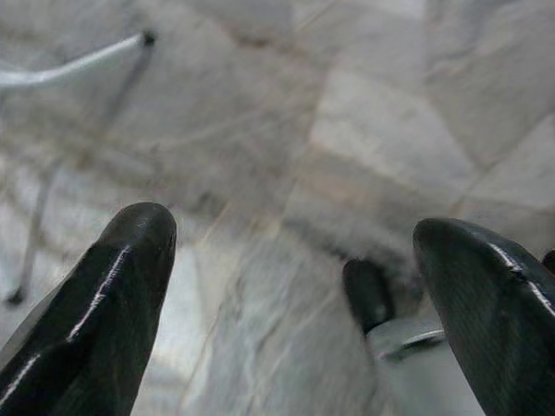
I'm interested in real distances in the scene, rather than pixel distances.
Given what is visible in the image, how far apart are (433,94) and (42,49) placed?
0.845 meters

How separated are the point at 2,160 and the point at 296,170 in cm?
66.1

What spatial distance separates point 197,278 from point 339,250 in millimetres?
261

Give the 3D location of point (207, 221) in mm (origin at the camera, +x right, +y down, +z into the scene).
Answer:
(-128, 25, 688)

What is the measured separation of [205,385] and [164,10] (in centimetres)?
75.8

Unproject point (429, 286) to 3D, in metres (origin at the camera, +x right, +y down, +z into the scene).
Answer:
(0.039, 0.020, 0.096)

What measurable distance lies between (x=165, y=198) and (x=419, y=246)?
0.663 m

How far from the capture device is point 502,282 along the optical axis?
67mm

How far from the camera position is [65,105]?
809mm

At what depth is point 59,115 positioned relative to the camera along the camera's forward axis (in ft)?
2.655

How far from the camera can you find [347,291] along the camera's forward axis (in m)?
0.614

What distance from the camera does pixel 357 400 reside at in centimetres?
60.3

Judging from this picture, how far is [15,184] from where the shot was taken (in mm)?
797

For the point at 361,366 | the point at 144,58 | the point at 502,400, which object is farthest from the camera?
the point at 144,58

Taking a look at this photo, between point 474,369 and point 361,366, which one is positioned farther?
point 361,366

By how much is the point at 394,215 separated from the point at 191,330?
1.345ft

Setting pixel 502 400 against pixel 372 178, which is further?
pixel 372 178

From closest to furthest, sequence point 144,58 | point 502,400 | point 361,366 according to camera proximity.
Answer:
1. point 502,400
2. point 361,366
3. point 144,58

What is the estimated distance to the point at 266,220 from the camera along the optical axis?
2.190 feet

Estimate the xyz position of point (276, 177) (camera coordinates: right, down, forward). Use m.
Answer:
(-0.002, -0.056, 0.675)

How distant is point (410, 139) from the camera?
0.644 metres

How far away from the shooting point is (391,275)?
0.620 metres
